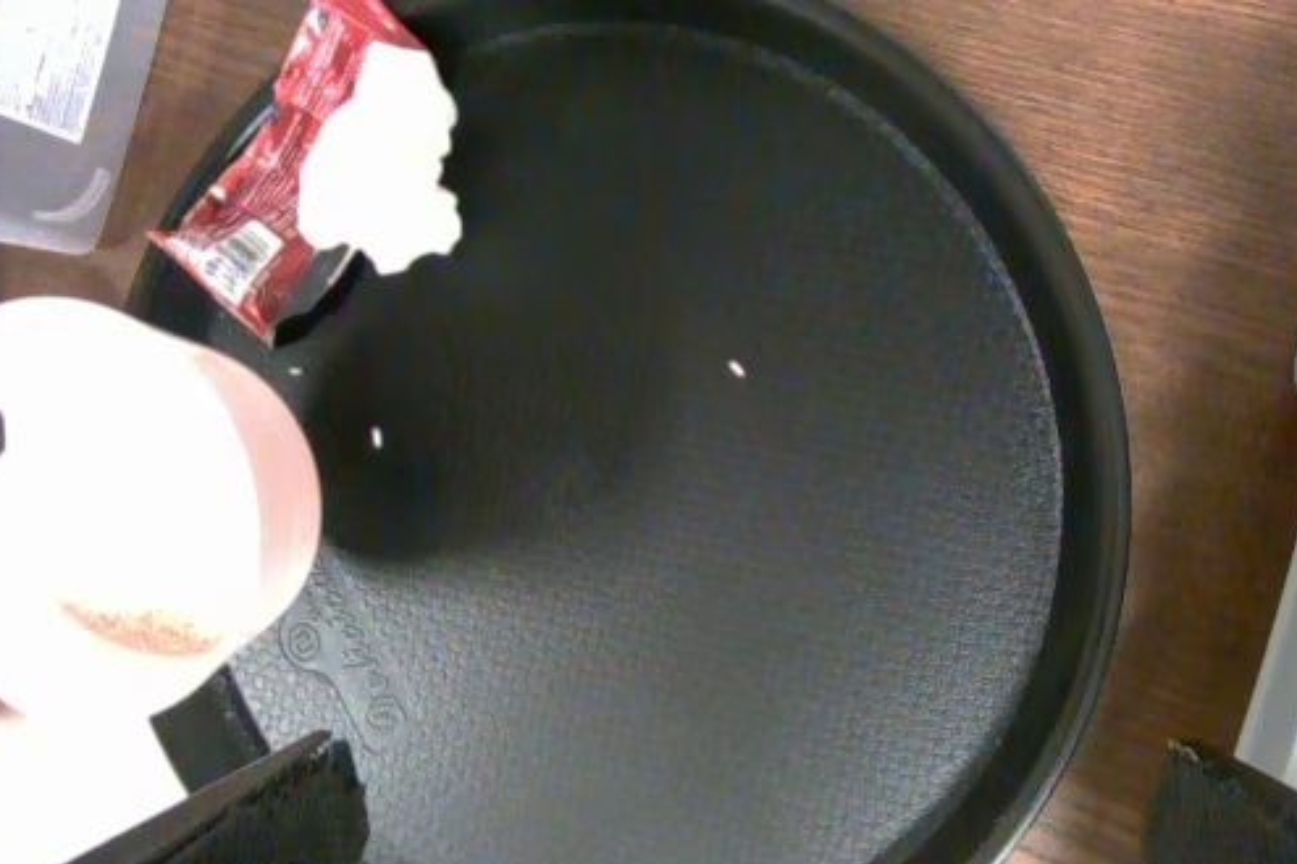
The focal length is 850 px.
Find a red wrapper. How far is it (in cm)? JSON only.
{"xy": [240, 248], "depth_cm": 30.3}
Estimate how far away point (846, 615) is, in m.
0.281
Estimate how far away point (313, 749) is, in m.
0.087
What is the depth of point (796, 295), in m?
0.284
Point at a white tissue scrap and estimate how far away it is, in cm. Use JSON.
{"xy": [379, 208], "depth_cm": 28.2}
